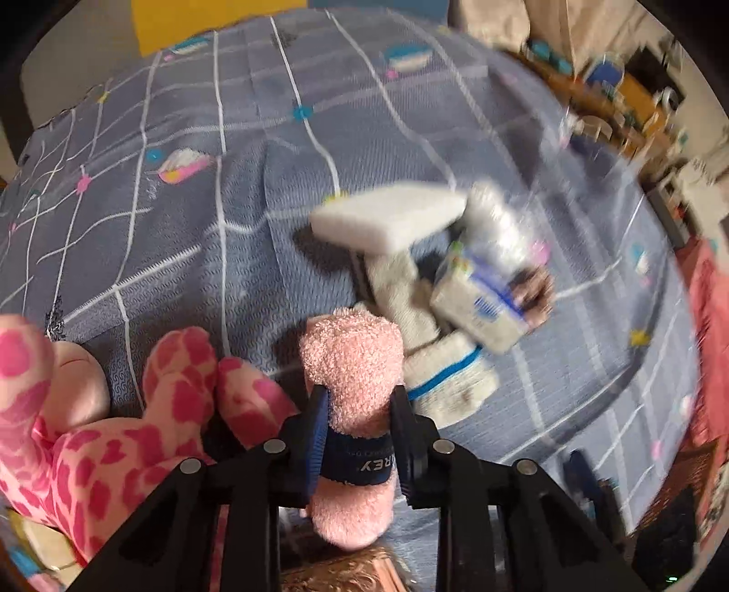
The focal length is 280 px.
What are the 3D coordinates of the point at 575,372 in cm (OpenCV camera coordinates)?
(18.3, 4.5, 18.0)

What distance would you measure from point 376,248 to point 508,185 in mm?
178

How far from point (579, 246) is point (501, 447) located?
20.5 centimetres

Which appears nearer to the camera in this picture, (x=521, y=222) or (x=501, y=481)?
(x=501, y=481)

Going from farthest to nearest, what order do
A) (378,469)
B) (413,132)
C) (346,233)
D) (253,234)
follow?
(413,132) → (253,234) → (346,233) → (378,469)

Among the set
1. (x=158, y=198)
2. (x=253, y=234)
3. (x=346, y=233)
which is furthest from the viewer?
(x=158, y=198)

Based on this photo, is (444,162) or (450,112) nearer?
(444,162)

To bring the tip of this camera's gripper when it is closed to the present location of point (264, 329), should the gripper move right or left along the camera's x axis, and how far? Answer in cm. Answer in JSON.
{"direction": "left", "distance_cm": 5.5}

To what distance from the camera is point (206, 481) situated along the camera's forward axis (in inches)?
2.46

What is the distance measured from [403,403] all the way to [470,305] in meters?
0.06

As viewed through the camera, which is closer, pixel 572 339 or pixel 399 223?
pixel 399 223

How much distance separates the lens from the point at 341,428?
0.371 feet

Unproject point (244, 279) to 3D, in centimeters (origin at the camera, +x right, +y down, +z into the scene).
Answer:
(-7.0, -2.4, 16.3)

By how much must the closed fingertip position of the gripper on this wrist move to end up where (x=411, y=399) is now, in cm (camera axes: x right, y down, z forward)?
(2.8, 0.7, 0.7)

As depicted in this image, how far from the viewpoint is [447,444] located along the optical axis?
8.0cm

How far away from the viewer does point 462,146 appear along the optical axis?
219 millimetres

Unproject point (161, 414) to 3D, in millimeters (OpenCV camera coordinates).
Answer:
(-76, 37, 84)

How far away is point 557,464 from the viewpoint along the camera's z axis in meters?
0.16

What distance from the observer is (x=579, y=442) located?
0.16 metres

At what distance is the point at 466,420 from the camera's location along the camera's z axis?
16.2 centimetres

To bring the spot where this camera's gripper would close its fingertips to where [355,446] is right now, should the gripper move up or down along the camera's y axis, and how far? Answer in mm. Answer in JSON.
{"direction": "down", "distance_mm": 20}

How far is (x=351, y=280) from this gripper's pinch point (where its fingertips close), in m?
0.07

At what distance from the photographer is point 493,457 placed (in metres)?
0.15

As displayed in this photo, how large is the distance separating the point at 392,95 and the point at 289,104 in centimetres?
12.4

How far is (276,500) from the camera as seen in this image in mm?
62

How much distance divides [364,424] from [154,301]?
15.8 cm

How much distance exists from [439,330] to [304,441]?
8.7cm
